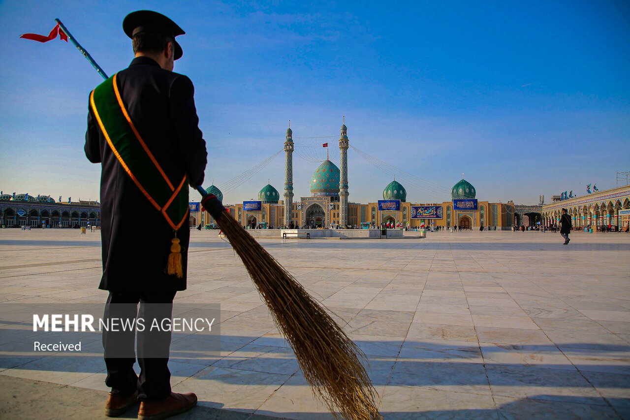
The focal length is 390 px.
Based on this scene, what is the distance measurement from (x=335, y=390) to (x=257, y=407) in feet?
1.13

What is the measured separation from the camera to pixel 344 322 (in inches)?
118

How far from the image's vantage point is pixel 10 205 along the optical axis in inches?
2004

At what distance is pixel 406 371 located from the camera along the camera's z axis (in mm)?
2035

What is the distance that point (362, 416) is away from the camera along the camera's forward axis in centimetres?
149

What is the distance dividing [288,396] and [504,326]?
1.94 meters

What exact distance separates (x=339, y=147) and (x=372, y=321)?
48795 millimetres

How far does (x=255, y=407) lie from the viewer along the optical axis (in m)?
1.62

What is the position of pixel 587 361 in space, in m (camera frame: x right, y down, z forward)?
(1.53, 0.85, 2.18)

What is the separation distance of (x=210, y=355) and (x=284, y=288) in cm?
91

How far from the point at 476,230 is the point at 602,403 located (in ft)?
180

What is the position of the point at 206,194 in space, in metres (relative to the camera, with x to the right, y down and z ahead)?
(-0.51, -0.07, 1.83)

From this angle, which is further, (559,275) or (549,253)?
(549,253)

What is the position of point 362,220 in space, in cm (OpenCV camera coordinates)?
(706, 161, 5794)

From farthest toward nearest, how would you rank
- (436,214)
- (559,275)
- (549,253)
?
(436,214)
(549,253)
(559,275)

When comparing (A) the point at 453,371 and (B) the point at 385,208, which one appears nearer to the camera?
(A) the point at 453,371

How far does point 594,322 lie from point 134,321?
327 centimetres

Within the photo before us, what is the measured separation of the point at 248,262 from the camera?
1759 millimetres

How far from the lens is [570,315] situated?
10.8 feet

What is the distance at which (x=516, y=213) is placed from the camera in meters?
63.3

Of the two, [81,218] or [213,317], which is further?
[81,218]

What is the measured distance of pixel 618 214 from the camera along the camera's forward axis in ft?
119

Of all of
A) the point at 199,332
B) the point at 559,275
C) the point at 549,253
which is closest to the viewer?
the point at 199,332
